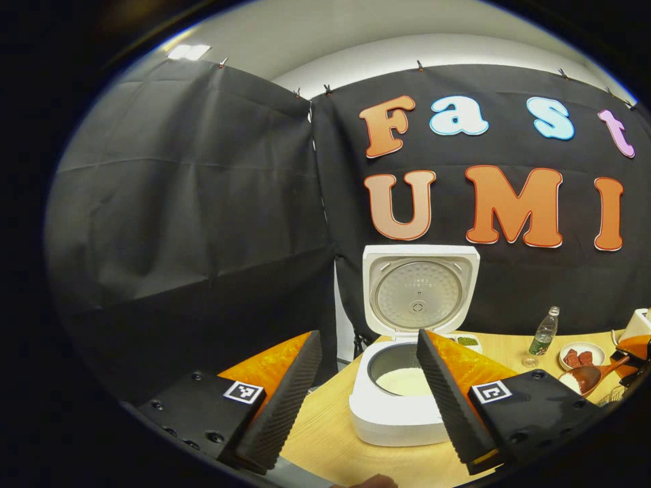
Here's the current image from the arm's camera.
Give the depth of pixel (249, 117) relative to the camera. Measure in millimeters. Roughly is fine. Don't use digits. seven hundred seventy-three millimetres
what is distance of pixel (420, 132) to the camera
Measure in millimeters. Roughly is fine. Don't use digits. seven hundred twenty-eight millimetres
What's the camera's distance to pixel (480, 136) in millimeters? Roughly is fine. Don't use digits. five hundred forty-eight millimetres
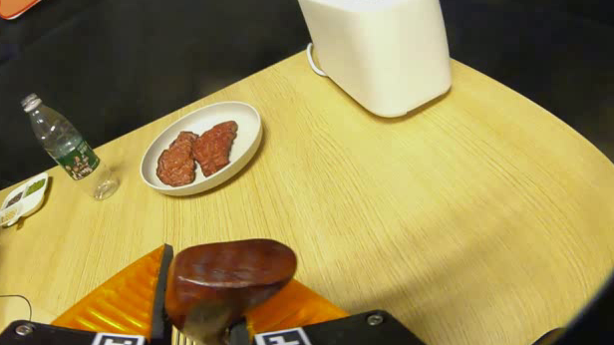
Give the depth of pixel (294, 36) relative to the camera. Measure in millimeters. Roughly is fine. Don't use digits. six hundred twenty-five millimetres
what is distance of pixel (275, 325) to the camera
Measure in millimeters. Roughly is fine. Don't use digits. ninety-eight millimetres
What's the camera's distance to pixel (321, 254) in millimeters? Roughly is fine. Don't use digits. two hundred ninety-five millimetres
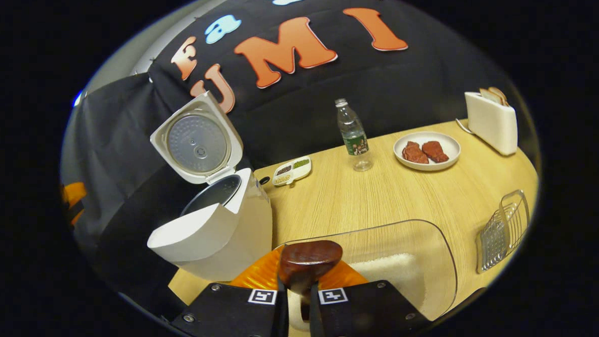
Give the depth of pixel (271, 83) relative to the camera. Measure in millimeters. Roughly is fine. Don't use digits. five hundred eighty-six millimetres
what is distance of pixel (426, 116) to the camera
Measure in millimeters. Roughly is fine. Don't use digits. four hundred eighty-one millimetres
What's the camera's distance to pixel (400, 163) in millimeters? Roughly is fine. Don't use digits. three hundred ninety-one millimetres
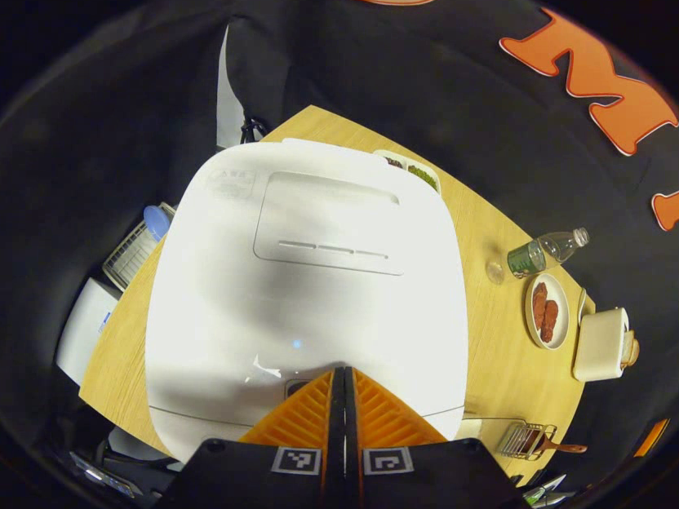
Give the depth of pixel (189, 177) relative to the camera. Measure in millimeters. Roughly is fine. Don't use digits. one thousand forty millimetres
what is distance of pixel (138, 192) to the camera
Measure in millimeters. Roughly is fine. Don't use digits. seven hundred thirteen millimetres
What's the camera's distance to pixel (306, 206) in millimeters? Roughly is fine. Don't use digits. one hundred eighty-three millimetres
